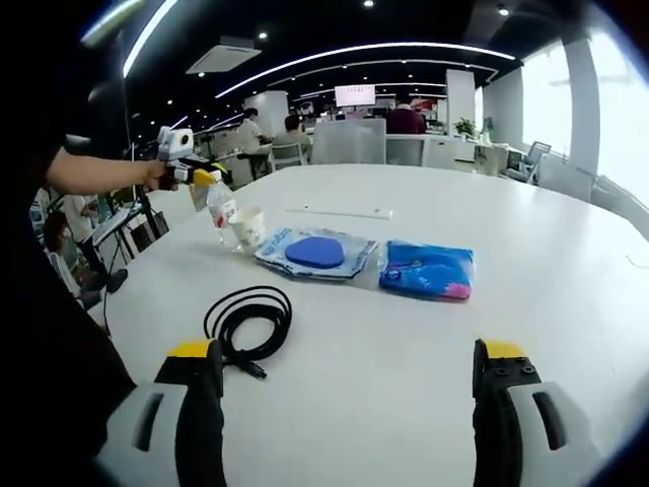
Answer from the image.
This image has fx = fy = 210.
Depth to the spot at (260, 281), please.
about 34.9 cm
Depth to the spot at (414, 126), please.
about 215.6 cm
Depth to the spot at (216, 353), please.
about 8.4 cm
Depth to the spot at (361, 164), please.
about 108.0 cm
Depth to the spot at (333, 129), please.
about 116.4 cm
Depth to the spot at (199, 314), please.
about 28.5 cm
